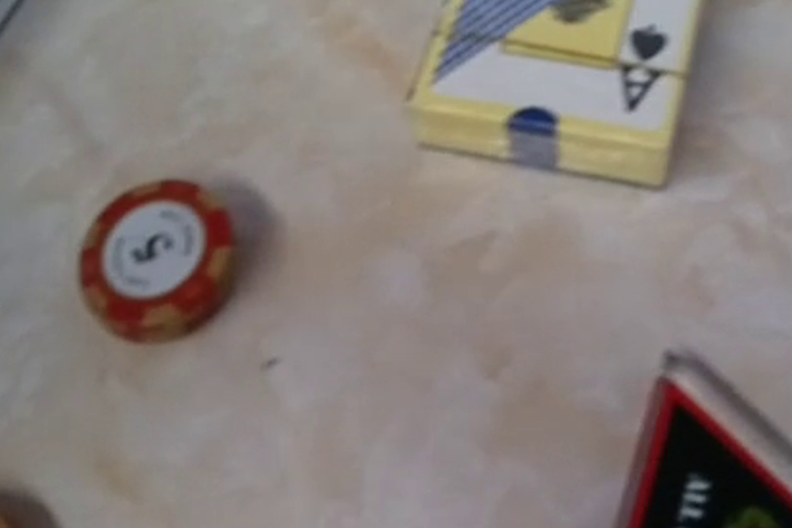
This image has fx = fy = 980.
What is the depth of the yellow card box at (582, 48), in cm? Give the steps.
Real size ≈ 6.5 cm
Opposite edges: (437, 21), (690, 69)
Size in the image = √((690 − 437)² + (69 − 21)²) = 258 px
Distance = focal length × real size ÷ size in the image = 980 × 6.5 ÷ 258 = 24.7 cm
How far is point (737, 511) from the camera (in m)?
0.209
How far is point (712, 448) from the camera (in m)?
0.214
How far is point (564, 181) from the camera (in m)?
0.245
